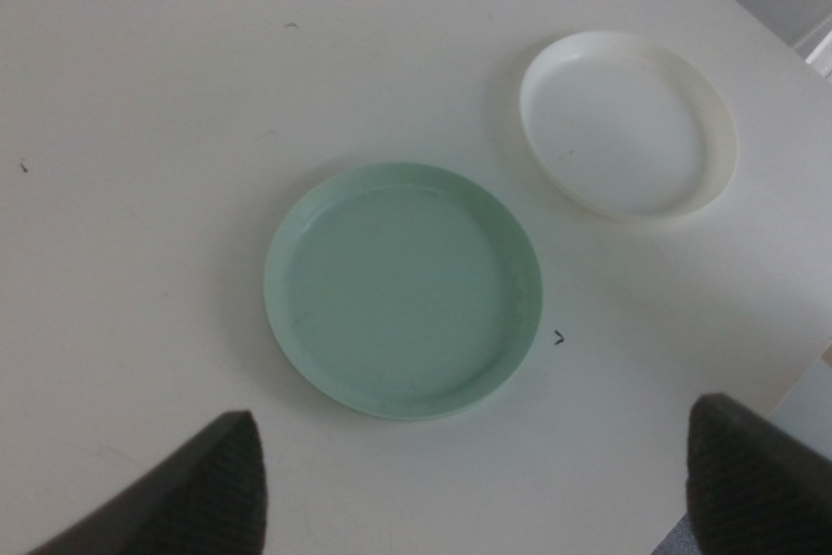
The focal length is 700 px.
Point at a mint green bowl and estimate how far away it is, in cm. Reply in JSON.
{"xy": [404, 290], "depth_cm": 49.3}
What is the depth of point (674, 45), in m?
0.68
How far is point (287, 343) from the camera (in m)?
0.45
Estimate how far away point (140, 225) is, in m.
0.49
